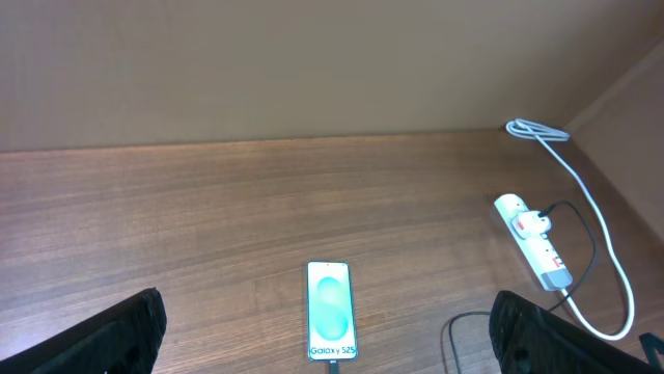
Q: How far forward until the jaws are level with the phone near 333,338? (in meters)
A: Close to 0.268 meters.
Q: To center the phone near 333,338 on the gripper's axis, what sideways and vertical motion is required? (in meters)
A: Go 0.002 meters right and 0.335 meters down.
